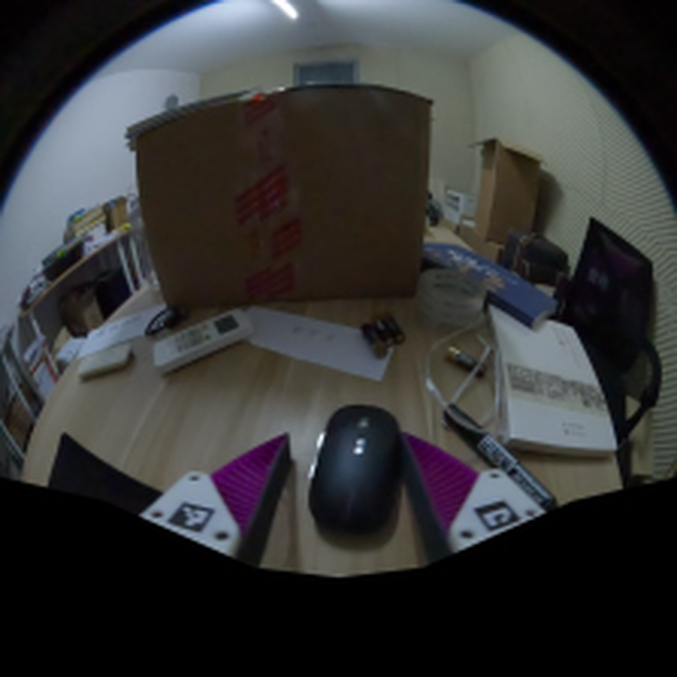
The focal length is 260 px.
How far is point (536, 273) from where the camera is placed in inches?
47.85

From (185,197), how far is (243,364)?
235 mm

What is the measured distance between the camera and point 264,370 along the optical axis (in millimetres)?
272

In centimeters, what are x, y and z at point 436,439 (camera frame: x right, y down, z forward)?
(8.3, 8.6, 20.1)

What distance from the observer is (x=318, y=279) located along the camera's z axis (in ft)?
1.194

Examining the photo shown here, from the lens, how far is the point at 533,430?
6.84 inches

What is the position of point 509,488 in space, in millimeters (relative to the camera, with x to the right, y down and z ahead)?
(75, 66, 83)

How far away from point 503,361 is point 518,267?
143.9cm

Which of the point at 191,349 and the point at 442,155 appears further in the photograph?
the point at 442,155

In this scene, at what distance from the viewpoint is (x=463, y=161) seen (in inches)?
106.08

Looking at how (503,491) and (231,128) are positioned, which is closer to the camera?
(503,491)

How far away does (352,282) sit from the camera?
37.2cm

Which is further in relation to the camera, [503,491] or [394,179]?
[394,179]

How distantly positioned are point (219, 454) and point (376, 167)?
1.136 feet

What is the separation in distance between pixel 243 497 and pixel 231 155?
34.0cm

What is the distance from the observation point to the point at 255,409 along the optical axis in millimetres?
229

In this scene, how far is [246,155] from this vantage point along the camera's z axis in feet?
0.811

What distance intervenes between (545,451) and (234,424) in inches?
11.33

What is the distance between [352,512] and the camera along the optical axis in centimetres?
12.7

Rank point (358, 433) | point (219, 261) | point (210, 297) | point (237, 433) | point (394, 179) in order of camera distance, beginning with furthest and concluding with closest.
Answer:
point (210, 297) > point (219, 261) > point (394, 179) > point (237, 433) > point (358, 433)

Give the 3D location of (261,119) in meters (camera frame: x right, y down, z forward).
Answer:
(-0.092, -0.259, 0.220)

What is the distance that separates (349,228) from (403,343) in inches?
6.31

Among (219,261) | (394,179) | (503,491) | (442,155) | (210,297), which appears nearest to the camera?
(503,491)
